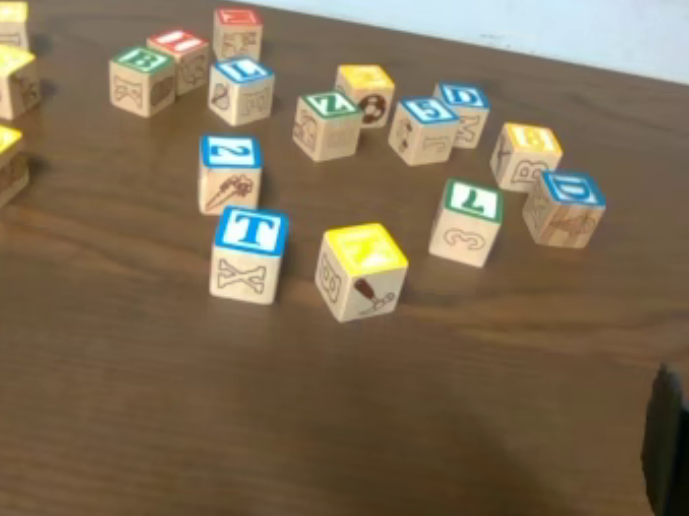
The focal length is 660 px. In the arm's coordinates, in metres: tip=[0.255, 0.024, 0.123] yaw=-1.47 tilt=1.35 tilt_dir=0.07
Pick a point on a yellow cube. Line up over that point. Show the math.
Yellow cube: pixel (360, 256)
Going straight down, the gripper lands: below the picture
Offset right in the picture ≈ 0.034 m
Offset up in the picture ≈ 0.167 m
Picture right, in the arm's axes = (cos(yaw), sin(yaw)) = (cos(-1.47), sin(-1.47)) = (0.101, -0.995)
Picture up, in the arm's axes = (-sin(yaw), cos(yaw)) = (0.995, 0.101)
Move = offset right · picture right + offset up · picture up = 0.034 · (0.101, -0.995) + 0.167 · (0.995, 0.101) = (0.170, -0.017) m
Target = tip + move = (0.255, 0.024) + (0.170, -0.017) = (0.425, 0.007) m
Length of the move = √(0.170² + (-0.017)²) = 0.171 m
Lined up before the move (within 0.02 m)? 0.171 ≥ 0.02, so no
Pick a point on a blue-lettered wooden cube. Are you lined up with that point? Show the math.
Blue-lettered wooden cube: pixel (246, 240)
Going straight down, the gripper lands: below the picture
Offset right in the picture ≈ -0.015 m
Offset up in the picture ≈ 0.168 m
Picture right, in the arm's axes = (cos(yaw), sin(yaw)) = (cos(-1.47), sin(-1.47)) = (0.101, -0.995)
Picture up, in the arm's axes = (-sin(yaw), cos(yaw)) = (0.995, 0.101)
Move = offset right · picture right + offset up · picture up = -0.015 · (0.101, -0.995) + 0.168 · (0.995, 0.101) = (0.166, 0.032) m
Target = tip + move = (0.255, 0.024) + (0.166, 0.032) = (0.421, 0.056) m
Length of the move = √(0.166² + 0.032²) = 0.169 m
Lined up (within 0.02 m)? 0.169 ≥ 0.02, so no
